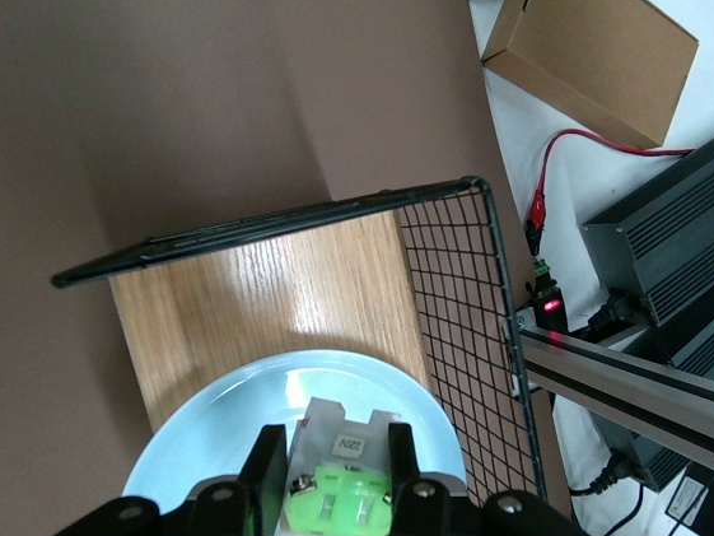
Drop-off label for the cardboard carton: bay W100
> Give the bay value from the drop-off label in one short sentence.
The drop-off bay is W100.
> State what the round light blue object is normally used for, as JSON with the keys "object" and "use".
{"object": "plate", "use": "serving or holding food"}
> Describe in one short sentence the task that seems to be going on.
The gripper seems to be handling a plate at a black wire rack.
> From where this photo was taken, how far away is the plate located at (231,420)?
0.256 m
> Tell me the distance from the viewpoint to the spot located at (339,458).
0.153 m
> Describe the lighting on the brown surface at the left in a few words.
Dim, with soft shadows.
